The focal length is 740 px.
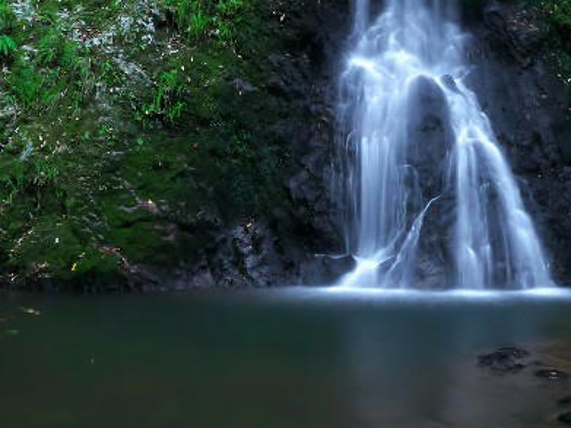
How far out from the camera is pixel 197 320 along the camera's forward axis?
331 inches

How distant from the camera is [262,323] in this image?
8395mm

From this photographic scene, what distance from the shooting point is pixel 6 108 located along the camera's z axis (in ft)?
34.6

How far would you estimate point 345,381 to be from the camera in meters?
6.47

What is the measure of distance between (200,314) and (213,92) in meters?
3.68

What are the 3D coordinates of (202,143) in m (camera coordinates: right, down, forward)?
(-1.21, -1.02, 10.58)

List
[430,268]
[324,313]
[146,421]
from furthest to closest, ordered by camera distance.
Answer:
1. [430,268]
2. [324,313]
3. [146,421]

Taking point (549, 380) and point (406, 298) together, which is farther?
point (406, 298)

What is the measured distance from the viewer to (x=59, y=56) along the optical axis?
10.8 m

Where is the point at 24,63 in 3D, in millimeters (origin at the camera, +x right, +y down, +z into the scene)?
(-4011, -2298, 10844)

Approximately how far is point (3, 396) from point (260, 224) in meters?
5.60

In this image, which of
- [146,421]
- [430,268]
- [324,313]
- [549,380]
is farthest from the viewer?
[430,268]

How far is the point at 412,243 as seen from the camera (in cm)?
1117

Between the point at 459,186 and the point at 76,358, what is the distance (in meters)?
6.70

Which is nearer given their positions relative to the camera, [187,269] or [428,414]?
[428,414]

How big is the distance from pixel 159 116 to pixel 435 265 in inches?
178

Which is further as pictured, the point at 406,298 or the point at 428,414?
the point at 406,298

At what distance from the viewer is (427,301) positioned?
393 inches

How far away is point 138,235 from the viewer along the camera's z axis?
994cm

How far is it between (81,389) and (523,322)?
5110 millimetres

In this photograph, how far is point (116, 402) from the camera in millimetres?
5668

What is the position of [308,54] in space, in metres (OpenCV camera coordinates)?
(0.37, -2.59, 11.88)

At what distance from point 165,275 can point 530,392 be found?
5.16 meters
